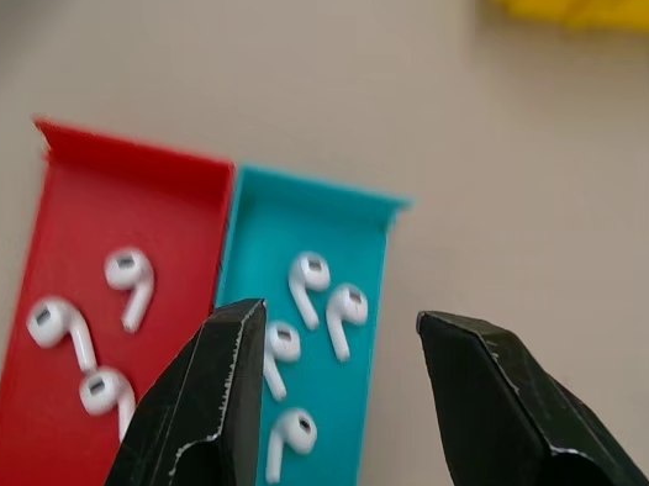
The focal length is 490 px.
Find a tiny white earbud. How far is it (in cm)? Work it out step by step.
Pixel: (128, 270)
Opposite edges: (120, 249), (144, 314)
Apparent size = √((144 - 120)² + (314 - 249)²) = 69 px
Real size ≈ 2.7 cm
Depth = focal length × real size / apparent size = 490 × 2.7 / 69 = 19.2 cm
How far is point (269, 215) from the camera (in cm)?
21.1
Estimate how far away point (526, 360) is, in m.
0.072
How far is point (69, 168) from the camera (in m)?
0.196
